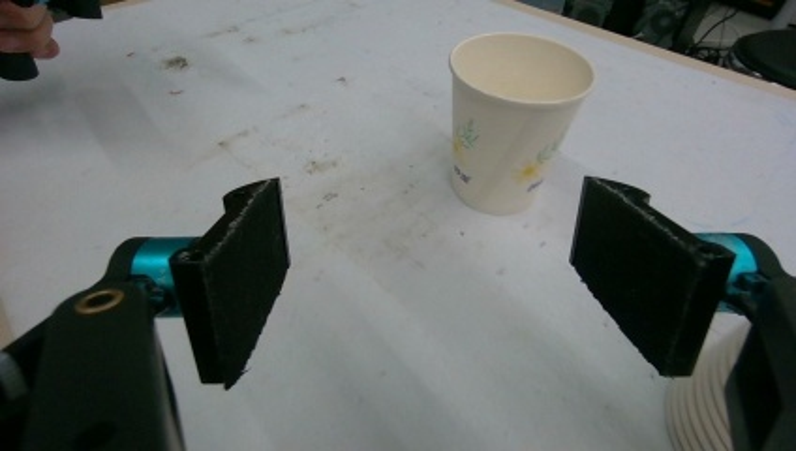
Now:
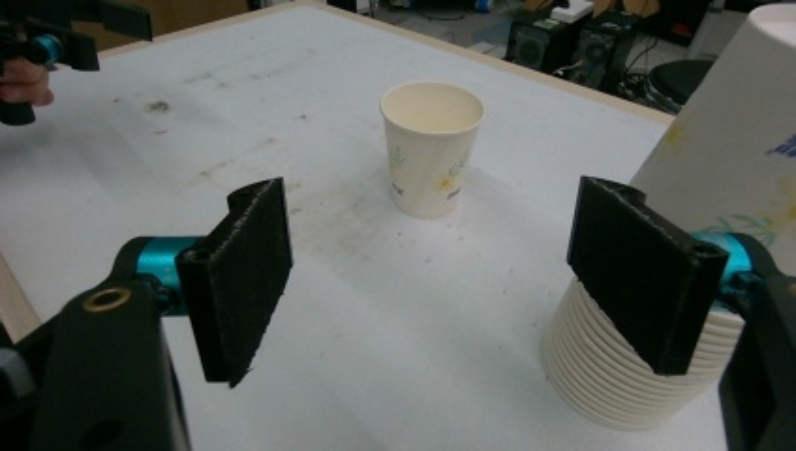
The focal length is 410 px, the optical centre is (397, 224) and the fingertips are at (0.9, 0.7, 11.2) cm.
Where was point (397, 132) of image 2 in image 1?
[472, 99]
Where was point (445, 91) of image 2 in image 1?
[539, 46]
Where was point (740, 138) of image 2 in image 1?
out of view
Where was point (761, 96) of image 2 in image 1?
out of view
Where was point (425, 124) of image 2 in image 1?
[512, 90]
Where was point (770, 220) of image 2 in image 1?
out of view
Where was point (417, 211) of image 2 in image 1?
[485, 204]
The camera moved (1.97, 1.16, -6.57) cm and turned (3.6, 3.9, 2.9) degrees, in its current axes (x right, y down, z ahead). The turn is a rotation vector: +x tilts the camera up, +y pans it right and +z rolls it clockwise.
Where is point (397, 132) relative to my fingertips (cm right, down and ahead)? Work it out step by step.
Match in image 1: (472, 99)
Lens distortion: small
Without the rotation = (472, 99) rotated by (-3.6, -3.9, -2.9) degrees = (437, 125)
Shift in x = 437 - 397 = 40 px
Pixels from centre = 437 - 397 = 40 px
Depth = (focal length · move right - pixels from centre · move ahead) / shift = (410 · 1.97 - 40 · (-6.57)) / 40 = (807.7 - (-262.8)) / 40 = 1070.5 / 40 = 26.8 cm
Right of the camera = (x - centre x) · depth / focal length = (397 - 397) · 26.8 / 410 = 0.0 cm
Down from the camera = (y - centre y) · depth / focal length = (132 - 224) · 26.8 / 410 = -6.0 cm
From the fingertips = (right, down, depth) - fingertips = (0.0, -6.0, 26.8) - (0.9, 0.7, 11.2) = (-0.9, -6.7, 15.6) cm
Between the fingers? no
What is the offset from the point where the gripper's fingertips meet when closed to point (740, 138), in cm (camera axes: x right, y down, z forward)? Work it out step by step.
Match in image 1: out of view, so can't triangulate
Depth by eye ≈ 11.2 cm
Right of the camera = (x - centre x) · depth / focal length = (740 - 397) · 11.2 / 410 = 9.4 cm
Down from the camera = (y - centre y) · depth / focal length = (138 - 224) · 11.2 / 410 = -2.3 cm
From the fingertips = (right, down, depth) - fingertips = (9.4, -2.3, 11.2) - (0.9, 0.7, 11.2) = (8.5, -3.0, 0.0) cm
Between the fingers? no
